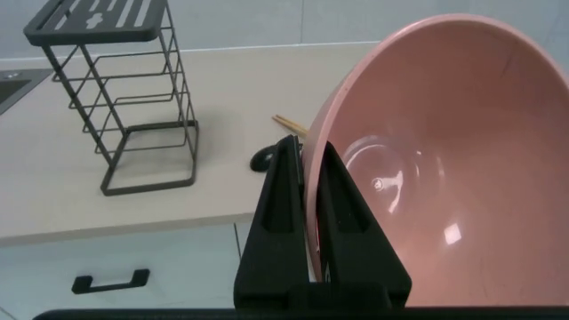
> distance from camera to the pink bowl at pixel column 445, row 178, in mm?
about 169 mm
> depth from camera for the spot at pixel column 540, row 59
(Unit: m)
about 0.116 m
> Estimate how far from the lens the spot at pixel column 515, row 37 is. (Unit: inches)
about 4.3 in
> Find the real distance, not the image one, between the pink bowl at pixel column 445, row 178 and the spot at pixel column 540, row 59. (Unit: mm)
about 74 mm
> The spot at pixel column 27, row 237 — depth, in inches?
about 13.5 in
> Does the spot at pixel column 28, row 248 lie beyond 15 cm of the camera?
yes
